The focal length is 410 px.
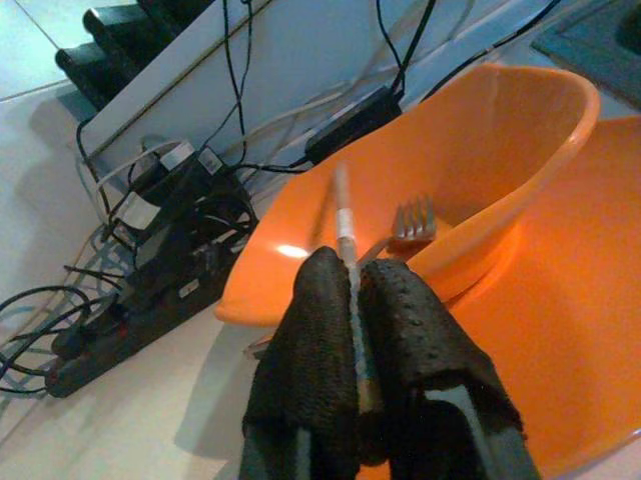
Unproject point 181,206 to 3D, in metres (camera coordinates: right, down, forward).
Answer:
(-0.187, -0.046, 0.535)

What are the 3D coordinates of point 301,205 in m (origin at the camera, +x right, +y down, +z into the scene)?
(-0.014, -0.025, 0.282)

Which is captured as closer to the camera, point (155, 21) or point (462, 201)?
point (462, 201)

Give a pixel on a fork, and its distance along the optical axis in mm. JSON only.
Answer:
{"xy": [413, 223], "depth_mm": 245}

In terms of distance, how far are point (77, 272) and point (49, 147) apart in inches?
8.63

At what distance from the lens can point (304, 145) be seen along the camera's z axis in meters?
0.564

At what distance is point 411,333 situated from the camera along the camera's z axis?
63mm

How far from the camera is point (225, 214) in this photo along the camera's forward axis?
1.546ft

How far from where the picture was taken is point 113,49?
58.0 cm

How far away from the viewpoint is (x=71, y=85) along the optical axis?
2.273ft

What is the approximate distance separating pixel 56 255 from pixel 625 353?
2.112 feet

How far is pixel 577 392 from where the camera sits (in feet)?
0.402

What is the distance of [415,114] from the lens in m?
0.259

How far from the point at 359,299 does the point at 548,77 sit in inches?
5.82

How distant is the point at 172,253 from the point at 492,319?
30.4 centimetres

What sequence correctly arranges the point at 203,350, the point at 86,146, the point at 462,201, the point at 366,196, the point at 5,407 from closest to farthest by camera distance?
the point at 462,201 → the point at 366,196 → the point at 203,350 → the point at 5,407 → the point at 86,146

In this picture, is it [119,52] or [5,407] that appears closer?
[5,407]

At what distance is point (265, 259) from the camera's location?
9.65 inches
